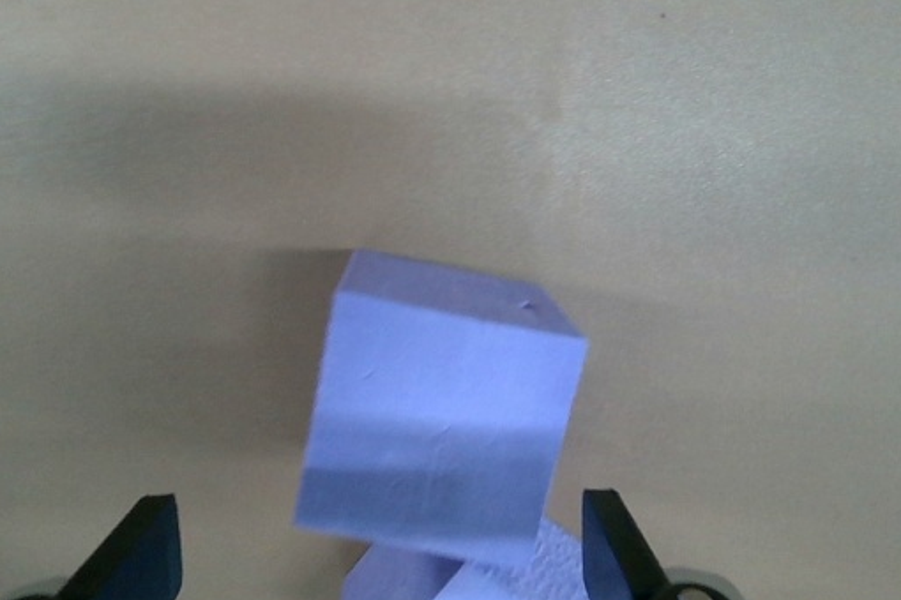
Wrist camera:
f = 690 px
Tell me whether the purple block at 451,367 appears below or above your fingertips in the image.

above

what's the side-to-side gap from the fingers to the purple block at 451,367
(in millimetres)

17mm to the right

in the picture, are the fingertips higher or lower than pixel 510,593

higher

